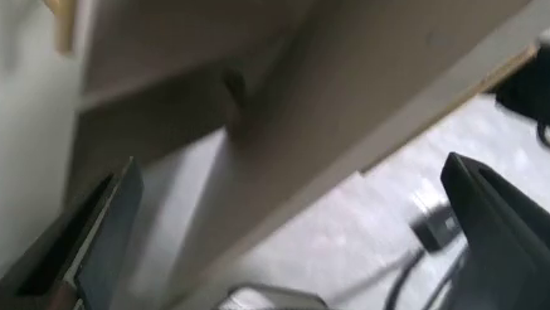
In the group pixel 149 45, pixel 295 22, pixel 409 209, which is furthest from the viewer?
pixel 409 209

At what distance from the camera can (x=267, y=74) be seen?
2.258 ft

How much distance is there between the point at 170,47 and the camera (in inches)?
19.62

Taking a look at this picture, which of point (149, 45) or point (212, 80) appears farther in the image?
point (212, 80)

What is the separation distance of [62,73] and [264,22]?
362mm

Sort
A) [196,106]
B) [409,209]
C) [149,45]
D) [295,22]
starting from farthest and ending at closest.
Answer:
[409,209] → [196,106] → [295,22] → [149,45]

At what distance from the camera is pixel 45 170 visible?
41.9 cm

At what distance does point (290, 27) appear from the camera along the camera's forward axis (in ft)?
2.085

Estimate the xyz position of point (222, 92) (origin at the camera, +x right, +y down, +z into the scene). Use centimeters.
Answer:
(-10.2, -11.7, 78.5)

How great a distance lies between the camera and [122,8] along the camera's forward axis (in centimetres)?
48.9

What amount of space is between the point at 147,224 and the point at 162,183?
92 millimetres

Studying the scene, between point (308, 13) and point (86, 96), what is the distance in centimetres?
34.3

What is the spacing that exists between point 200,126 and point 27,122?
48.5cm

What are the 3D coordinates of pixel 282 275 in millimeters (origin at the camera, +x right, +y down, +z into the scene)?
(15, 257, 864)

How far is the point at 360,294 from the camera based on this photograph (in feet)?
3.119

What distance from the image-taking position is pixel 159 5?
1.712 ft

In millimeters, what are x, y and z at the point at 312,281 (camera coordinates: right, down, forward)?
(82, 279, 891)

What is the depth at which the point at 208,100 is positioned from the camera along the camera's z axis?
2.694 feet

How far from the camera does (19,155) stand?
355 mm

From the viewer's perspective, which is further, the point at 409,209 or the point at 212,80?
the point at 409,209

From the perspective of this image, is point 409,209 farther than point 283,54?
Yes

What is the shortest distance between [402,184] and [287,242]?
45.7 cm

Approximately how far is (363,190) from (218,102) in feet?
1.575
